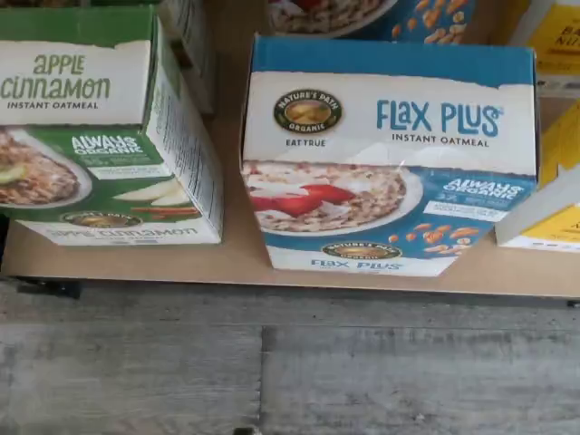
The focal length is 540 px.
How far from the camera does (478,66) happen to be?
0.781 ft

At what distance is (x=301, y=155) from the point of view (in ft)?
0.749

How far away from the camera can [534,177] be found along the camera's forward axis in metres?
0.225

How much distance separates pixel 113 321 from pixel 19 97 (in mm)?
299

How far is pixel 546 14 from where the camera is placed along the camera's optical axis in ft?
1.141

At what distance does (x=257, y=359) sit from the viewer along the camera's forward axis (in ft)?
1.594

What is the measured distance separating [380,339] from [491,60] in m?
0.300

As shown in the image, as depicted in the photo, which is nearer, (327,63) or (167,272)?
(327,63)

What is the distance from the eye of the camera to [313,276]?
421 millimetres

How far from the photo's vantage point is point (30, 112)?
239 mm

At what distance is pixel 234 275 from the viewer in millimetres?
426

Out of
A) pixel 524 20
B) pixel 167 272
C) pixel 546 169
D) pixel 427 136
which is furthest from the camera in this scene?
pixel 167 272

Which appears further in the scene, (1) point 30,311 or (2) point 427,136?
(1) point 30,311

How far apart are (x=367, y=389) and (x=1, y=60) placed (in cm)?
37.0

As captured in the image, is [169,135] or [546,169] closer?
[169,135]

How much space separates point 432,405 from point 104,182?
334mm

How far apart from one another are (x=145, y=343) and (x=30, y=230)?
0.138 metres

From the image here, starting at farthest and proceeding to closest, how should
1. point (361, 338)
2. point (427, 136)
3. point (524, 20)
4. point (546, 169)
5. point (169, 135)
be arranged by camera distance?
point (361, 338) → point (524, 20) → point (546, 169) → point (169, 135) → point (427, 136)

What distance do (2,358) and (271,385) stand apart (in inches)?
9.67

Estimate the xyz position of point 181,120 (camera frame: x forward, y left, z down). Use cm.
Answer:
(29.4, 6.2, -5.7)

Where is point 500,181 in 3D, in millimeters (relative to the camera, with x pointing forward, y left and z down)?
(227, -84, -19)

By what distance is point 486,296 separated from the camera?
1.426 ft

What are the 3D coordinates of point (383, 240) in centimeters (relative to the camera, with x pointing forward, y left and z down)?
(31.9, -5.0, 0.8)
